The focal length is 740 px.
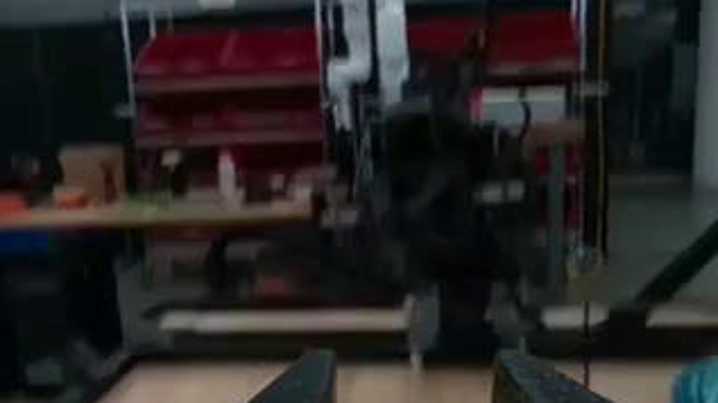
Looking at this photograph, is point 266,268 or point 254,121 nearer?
point 266,268

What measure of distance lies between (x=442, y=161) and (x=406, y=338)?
27.2 cm

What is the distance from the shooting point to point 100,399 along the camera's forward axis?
716 mm

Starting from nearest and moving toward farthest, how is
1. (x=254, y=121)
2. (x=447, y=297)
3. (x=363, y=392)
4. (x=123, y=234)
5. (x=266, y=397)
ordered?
1. (x=266, y=397)
2. (x=363, y=392)
3. (x=447, y=297)
4. (x=123, y=234)
5. (x=254, y=121)

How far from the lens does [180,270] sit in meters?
3.92

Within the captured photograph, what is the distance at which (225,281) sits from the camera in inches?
116.55

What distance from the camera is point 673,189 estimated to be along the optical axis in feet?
16.80

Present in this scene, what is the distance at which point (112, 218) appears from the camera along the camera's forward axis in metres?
3.07

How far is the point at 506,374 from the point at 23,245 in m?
3.40

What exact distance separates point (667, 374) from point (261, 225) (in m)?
2.47

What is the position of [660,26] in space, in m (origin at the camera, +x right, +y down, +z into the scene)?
(2.038, -1.179, 5.050)

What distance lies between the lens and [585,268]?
4.07m

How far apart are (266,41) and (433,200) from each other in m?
3.49

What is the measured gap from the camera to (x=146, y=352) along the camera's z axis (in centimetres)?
82.2

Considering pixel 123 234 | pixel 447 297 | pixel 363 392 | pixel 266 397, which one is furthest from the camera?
pixel 123 234

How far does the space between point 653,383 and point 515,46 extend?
3374 millimetres

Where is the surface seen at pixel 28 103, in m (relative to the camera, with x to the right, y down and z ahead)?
(-2.059, -0.607, 4.621)

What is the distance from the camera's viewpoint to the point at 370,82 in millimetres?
2748

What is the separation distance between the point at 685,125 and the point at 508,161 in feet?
16.32

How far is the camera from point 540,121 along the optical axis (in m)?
3.29

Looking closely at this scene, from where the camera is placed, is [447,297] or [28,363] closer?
[447,297]

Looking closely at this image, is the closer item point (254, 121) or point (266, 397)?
point (266, 397)

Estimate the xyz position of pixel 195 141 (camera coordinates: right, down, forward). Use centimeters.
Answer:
(-84.0, -30.3, 382.2)
